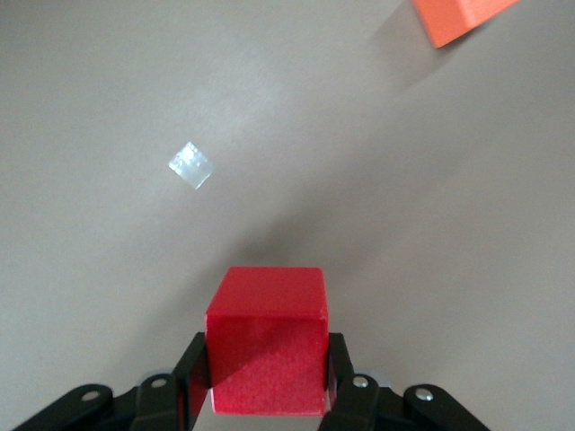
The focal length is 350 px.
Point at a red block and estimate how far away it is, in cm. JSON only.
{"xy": [266, 316], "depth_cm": 13.7}
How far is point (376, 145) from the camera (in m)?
0.295
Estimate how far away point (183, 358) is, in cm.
13.4
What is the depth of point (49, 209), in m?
0.267
